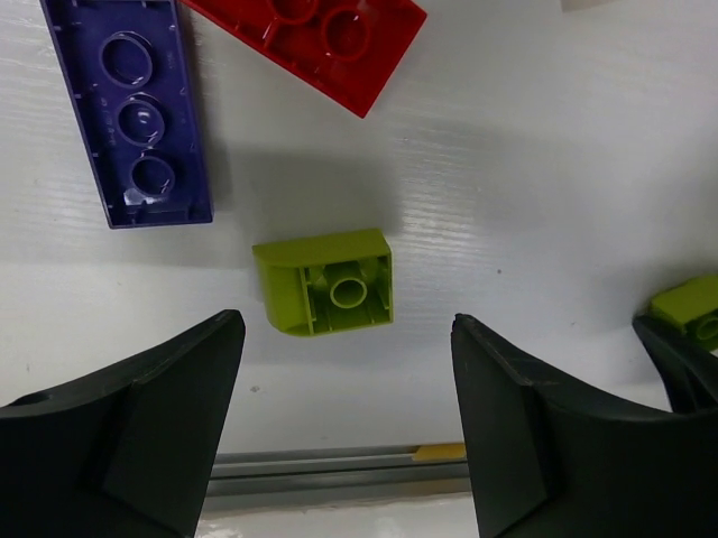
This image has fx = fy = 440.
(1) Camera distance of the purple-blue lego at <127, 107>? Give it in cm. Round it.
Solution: 12
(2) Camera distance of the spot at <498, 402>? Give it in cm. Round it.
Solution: 9
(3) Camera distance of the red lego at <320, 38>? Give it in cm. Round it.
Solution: 11
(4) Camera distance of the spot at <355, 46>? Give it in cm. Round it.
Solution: 12
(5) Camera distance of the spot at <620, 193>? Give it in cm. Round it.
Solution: 18
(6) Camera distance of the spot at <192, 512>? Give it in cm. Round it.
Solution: 11
